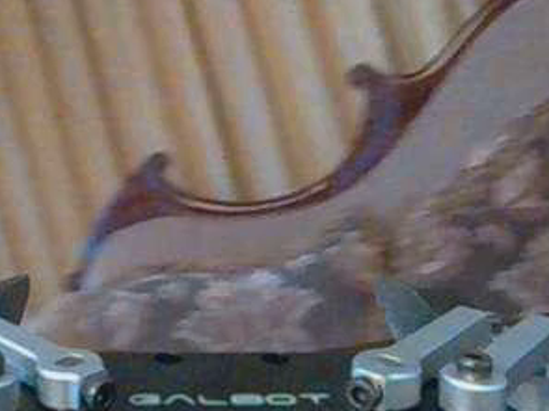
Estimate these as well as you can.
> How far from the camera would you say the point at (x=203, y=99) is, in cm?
Looking through the camera, the point at (x=203, y=99) is about 234.2 centimeters away.
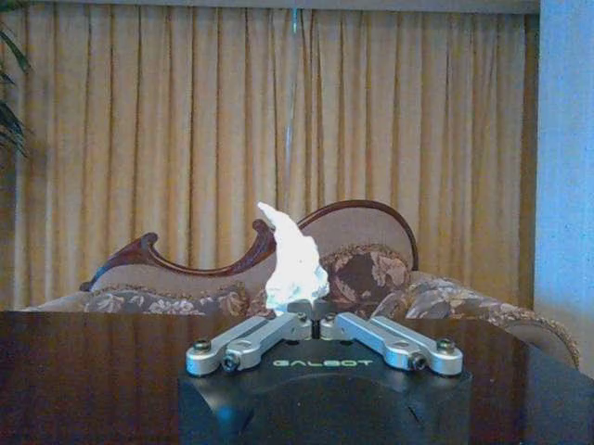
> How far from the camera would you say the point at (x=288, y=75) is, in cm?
Looking through the camera, the point at (x=288, y=75) is about 237.1 centimeters away.
